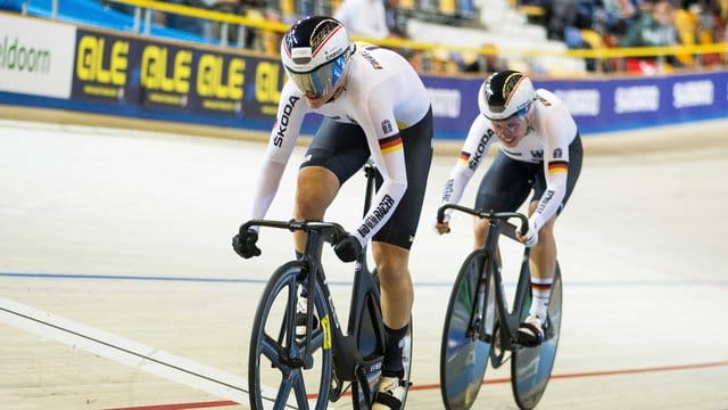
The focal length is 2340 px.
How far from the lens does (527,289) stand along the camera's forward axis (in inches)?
373

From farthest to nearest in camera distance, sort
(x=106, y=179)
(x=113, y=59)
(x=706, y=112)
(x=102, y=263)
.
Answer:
1. (x=706, y=112)
2. (x=113, y=59)
3. (x=106, y=179)
4. (x=102, y=263)

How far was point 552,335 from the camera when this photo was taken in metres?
9.74

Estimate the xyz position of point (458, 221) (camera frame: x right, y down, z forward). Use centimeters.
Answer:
(73, 13, 1803)

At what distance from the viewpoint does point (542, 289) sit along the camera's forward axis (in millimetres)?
9414

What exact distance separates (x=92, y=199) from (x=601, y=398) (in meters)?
6.05

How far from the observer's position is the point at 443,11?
31.1 metres

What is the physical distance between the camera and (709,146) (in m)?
29.3

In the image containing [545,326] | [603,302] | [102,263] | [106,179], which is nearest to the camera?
[545,326]

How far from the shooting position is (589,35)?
33156 mm

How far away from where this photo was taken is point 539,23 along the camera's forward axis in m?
33.7

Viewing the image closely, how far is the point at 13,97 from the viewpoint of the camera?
19156 millimetres

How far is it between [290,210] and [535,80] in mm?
12184

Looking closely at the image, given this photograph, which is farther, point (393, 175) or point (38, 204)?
point (38, 204)

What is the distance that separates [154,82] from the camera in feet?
69.3

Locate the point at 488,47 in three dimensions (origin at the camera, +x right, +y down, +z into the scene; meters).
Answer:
(1.56, -1.97, 29.20)

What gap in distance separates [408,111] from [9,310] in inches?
95.8

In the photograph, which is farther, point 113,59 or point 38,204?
point 113,59

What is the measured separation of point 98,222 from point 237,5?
10.0m

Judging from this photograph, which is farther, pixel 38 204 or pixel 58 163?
pixel 58 163

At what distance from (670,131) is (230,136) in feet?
33.2

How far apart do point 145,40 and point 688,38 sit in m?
15.9

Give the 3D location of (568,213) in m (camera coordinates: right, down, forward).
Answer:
(1.73, 0.07, 19.86)
